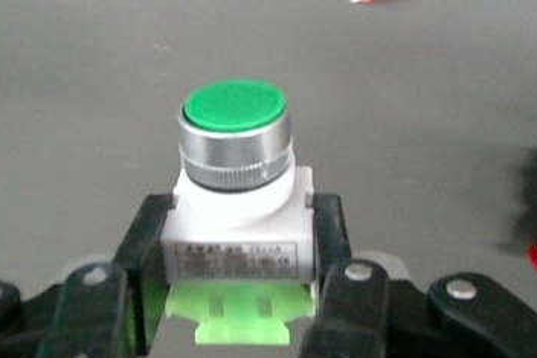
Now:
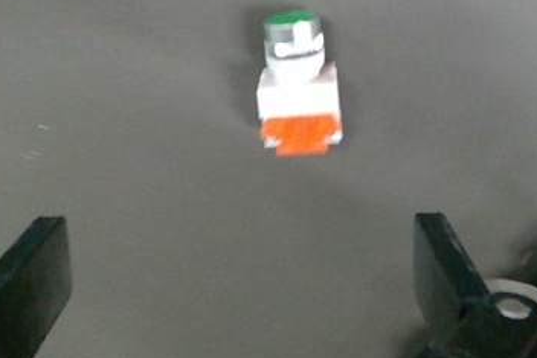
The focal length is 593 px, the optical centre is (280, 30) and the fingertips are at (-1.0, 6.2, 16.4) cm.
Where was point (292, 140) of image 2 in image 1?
out of view
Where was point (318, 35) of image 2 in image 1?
out of view
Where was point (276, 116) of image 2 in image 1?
out of view
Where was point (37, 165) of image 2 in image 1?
[164, 85]
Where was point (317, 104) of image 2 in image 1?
out of view
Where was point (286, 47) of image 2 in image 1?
out of view
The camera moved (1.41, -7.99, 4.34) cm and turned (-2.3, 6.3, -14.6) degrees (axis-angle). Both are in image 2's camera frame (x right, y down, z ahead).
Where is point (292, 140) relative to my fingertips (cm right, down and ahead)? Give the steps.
Same point in image 1: out of view, so can't triangulate
Depth by eye ≈ 27.9 cm
Right of the camera = (x − centre x) × depth ÷ focal length = (292 − 280) × 27.9 ÷ 593 = 0.6 cm
Down from the camera = (y − centre y) × depth ÷ focal length = (140 − 30) × 27.9 ÷ 593 = 5.2 cm
Offset = (right, down, depth) − fingertips = (0.6, 5.2, 27.9) − (-1.0, 6.2, 16.4) = (1.6, -1.0, 11.5) cm
Between the fingers? no
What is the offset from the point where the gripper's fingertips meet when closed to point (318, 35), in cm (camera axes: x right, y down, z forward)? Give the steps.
Same point in image 1: out of view, so can't triangulate
Depth by eye ≈ 27.5 cm
Right of the camera = (x − centre x) × depth ÷ focal length = (318 − 280) × 27.5 ÷ 593 = 1.8 cm
Down from the camera = (y − centre y) × depth ÷ focal length = (35 − 30) × 27.5 ÷ 593 = 0.2 cm
Offset = (right, down, depth) − fingertips = (1.8, 0.2, 27.5) − (-1.0, 6.2, 16.4) = (2.8, -6.0, 11.1) cm
Between the fingers? no
